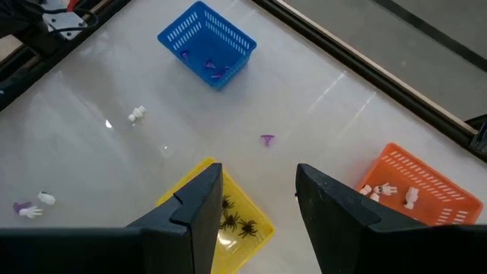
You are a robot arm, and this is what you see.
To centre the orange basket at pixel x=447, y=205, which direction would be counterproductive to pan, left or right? left
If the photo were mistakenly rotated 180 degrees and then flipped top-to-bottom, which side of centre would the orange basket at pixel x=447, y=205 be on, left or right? left
